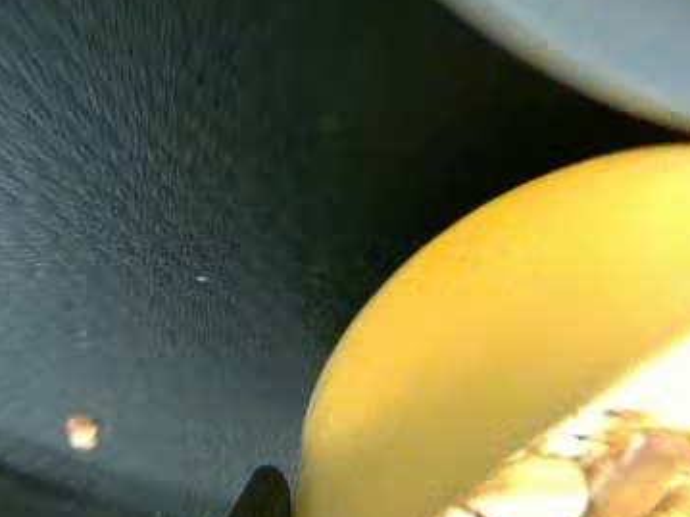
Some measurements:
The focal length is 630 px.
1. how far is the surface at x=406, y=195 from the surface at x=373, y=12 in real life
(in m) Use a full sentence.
Measured in 3D, the distance from the surface at x=373, y=12 to the surface at x=406, y=195 is 0.029 m.
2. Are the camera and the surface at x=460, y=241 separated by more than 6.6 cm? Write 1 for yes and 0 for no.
1
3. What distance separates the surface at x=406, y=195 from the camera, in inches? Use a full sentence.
The distance from the camera to the surface at x=406, y=195 is 4.2 in.
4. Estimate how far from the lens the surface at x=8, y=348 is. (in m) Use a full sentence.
From the viewpoint of this photo, the surface at x=8, y=348 is 0.122 m away.
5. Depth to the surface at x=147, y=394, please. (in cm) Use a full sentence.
In this image, the depth of the surface at x=147, y=394 is roughly 12.7 cm.
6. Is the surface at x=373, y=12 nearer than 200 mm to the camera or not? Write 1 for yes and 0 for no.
1
